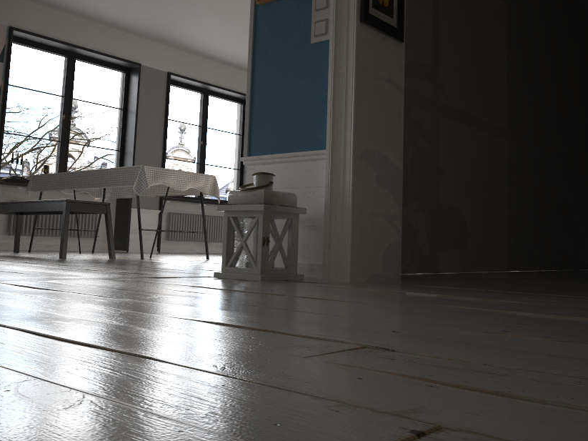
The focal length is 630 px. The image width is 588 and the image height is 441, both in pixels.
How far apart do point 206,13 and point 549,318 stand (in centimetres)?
706

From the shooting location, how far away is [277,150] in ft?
10.2

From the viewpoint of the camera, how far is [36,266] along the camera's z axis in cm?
349

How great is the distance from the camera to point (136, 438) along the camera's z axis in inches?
19.8

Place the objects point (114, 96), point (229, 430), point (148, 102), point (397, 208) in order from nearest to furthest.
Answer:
point (229, 430) → point (397, 208) → point (148, 102) → point (114, 96)

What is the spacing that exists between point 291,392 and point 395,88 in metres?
2.56

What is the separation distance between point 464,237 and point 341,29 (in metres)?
2.22

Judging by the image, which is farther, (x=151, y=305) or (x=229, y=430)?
(x=151, y=305)

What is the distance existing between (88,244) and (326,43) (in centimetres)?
649

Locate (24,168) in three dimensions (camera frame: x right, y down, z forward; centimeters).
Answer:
(-1650, -323, 3941)

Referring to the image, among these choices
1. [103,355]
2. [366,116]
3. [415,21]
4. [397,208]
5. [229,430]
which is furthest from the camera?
[415,21]

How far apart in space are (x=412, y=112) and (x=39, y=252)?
4.50m

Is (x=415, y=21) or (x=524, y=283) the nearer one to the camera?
(x=524, y=283)

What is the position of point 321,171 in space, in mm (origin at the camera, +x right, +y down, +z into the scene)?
(130, -226, 2922)

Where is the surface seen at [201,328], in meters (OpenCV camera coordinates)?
(-0.16, 0.19, 1.15)

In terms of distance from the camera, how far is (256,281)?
2693mm

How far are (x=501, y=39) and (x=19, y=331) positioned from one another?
4895 millimetres

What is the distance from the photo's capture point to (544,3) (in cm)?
592

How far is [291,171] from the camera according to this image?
10.00 feet

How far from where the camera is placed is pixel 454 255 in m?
4.43

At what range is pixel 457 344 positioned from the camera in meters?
1.03

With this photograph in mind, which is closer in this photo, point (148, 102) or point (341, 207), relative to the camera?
point (341, 207)

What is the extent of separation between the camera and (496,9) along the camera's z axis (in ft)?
16.6
